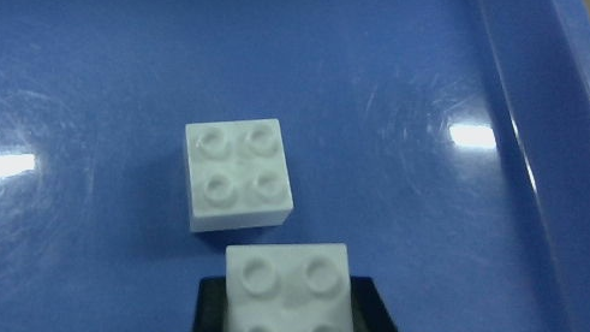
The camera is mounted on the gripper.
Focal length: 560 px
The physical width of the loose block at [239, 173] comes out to 3.2 cm.
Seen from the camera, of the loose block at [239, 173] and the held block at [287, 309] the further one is the loose block.
